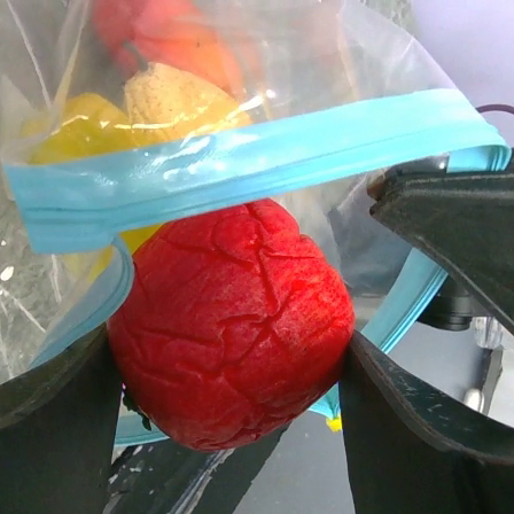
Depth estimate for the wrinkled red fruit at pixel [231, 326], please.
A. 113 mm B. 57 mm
A
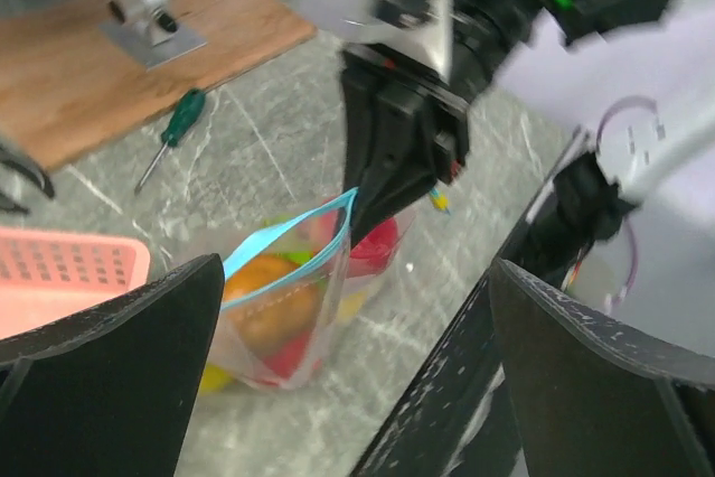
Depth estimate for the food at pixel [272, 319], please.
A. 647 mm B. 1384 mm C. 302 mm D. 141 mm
C
